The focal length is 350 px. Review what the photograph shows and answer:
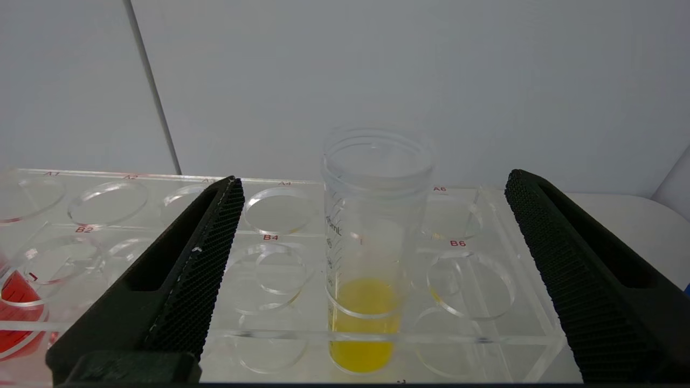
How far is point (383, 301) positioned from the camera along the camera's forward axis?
0.439 ft

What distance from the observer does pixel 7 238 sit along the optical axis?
0.134 metres

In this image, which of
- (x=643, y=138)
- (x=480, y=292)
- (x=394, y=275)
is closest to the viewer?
(x=394, y=275)

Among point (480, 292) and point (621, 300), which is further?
point (480, 292)

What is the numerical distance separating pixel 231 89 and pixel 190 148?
0.062 m

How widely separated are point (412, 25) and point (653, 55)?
0.161 meters

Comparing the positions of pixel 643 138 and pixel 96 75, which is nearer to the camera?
pixel 96 75

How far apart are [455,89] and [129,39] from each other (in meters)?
0.216

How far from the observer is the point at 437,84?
0.240 m

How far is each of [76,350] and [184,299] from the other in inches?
0.81

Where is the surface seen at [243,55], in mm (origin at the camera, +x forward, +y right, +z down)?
(228, -68, -93)

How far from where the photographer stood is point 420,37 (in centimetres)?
22.1

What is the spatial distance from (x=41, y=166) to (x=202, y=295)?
293 millimetres

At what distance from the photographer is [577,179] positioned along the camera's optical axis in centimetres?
28.8

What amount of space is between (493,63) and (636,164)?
6.15 inches

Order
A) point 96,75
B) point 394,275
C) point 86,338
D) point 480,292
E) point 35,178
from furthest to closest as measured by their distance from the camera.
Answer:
point 96,75 > point 480,292 > point 35,178 > point 394,275 > point 86,338

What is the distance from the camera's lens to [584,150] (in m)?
0.271

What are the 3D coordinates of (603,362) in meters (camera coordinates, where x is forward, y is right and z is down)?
(0.076, 0.056, 0.036)

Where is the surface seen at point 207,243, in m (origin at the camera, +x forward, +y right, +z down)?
(0.094, -0.037, 0.012)

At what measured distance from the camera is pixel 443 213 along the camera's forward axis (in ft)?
0.589

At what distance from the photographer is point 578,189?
29.5 cm

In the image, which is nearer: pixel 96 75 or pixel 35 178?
pixel 35 178

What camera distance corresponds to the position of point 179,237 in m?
0.094
